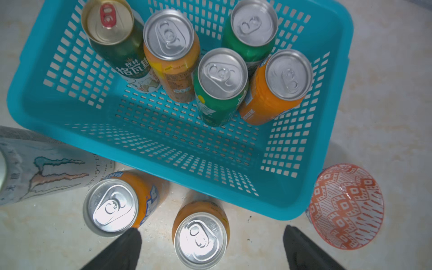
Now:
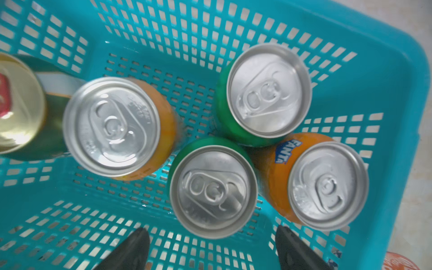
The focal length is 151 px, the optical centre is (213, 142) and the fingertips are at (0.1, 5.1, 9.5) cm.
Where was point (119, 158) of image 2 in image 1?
[169, 52]
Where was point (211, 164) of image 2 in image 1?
[221, 60]
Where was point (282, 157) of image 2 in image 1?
[263, 63]
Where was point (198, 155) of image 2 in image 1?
[213, 55]
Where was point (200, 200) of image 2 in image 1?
[213, 78]
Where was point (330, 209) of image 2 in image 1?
[291, 89]
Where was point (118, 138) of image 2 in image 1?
[171, 40]
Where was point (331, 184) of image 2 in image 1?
[291, 75]
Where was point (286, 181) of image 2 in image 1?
[264, 74]
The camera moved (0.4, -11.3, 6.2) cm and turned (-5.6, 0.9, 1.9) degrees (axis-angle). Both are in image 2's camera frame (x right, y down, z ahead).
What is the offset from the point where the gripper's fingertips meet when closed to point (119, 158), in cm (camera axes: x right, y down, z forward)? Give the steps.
Same point in image 1: (169, 52)
Lens distortion: small, but non-square pixels can throw off triangulation
Depth ≈ 9.1 cm
Right of the camera = (x - centre x) · depth / focal length = (119 - 213) · 9.1 / 151 = -5.7 cm
Down from the camera = (y - centre y) · depth / focal length = (158 - 142) · 9.1 / 151 = 1.0 cm
Offset = (right, down, depth) - fingertips = (-5.7, 1.0, 9.1) - (0.1, 5.1, 9.5) = (-5.8, -4.1, -0.4) cm
Between the fingers? no
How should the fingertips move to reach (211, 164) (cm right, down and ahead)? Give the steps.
Same point in image 1: (221, 60)
Lens distortion: small, but non-square pixels can throw off triangulation
Depth ≈ 9.5 cm
Right of the camera = (x - centre x) · depth / focal length = (211 - 213) · 9.5 / 151 = -0.1 cm
Down from the camera = (y - centre y) · depth / focal length = (164 - 142) · 9.5 / 151 = 1.4 cm
Offset = (right, down, depth) - fingertips = (-0.1, 1.4, 9.5) - (0.1, 5.1, 9.5) = (-0.2, -3.7, 0.0) cm
Between the fingers? no
